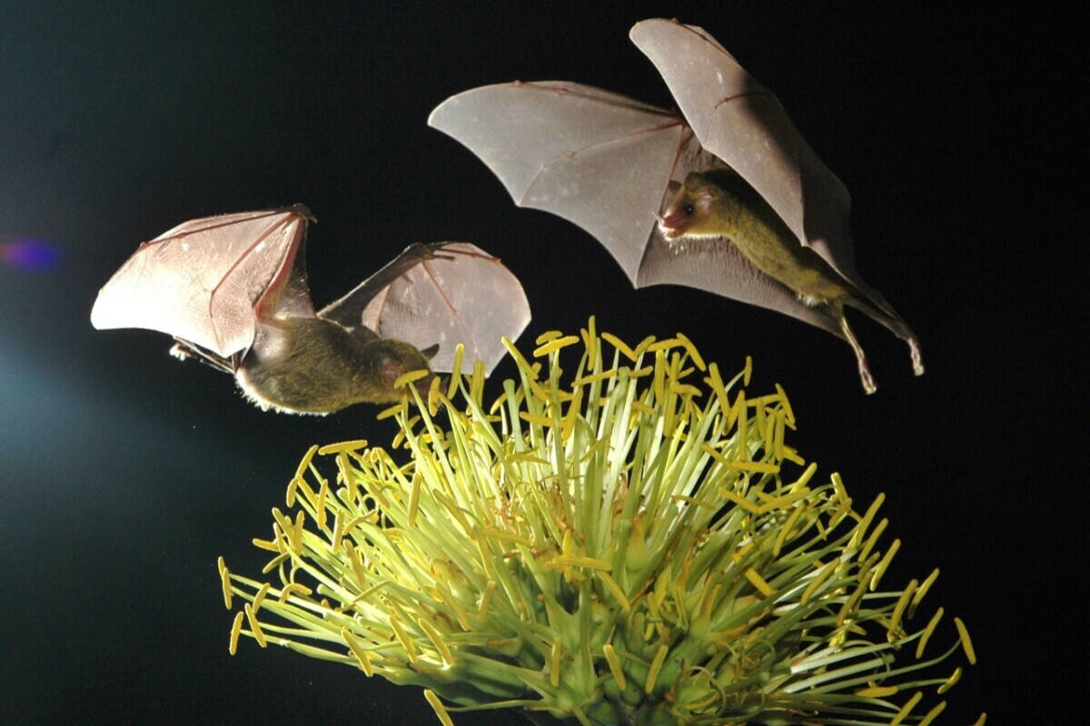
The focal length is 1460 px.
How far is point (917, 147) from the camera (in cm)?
51.5
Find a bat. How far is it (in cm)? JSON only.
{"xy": [686, 181], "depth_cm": 49.4}
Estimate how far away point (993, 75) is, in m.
0.51
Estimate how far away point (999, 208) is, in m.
0.51
